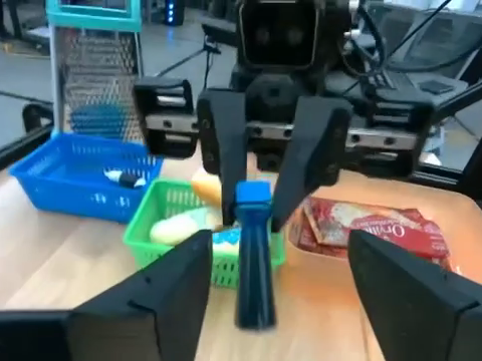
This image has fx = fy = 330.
left/right shift for the green basket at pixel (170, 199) ... left by 11 cm
